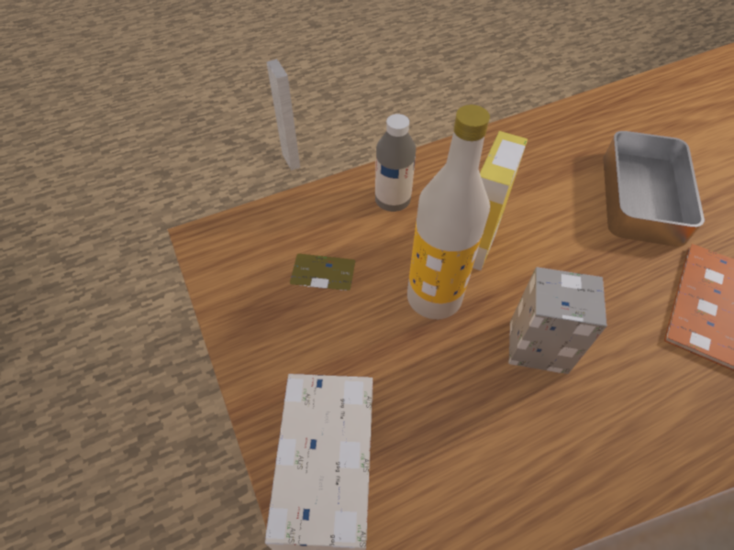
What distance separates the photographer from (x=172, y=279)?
1.838 metres

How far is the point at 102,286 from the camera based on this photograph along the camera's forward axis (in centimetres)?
181.9

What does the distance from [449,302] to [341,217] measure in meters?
0.231

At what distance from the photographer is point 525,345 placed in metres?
0.602

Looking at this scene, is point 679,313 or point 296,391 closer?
point 296,391

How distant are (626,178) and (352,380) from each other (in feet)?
1.898

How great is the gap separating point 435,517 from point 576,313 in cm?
26.5

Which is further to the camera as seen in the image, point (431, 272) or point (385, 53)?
point (385, 53)

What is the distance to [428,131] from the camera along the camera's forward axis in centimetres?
229.7

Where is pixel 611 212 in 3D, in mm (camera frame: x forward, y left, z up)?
(772, -368, 95)

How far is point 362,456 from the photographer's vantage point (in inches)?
20.55

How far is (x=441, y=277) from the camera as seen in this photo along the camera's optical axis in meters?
0.603

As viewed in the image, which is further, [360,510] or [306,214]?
[306,214]

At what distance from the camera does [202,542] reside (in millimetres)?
1361

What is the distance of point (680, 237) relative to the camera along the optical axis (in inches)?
29.14

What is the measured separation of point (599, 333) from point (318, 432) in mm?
318

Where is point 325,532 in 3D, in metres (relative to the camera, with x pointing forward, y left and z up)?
(0.483, 0.039, -0.242)
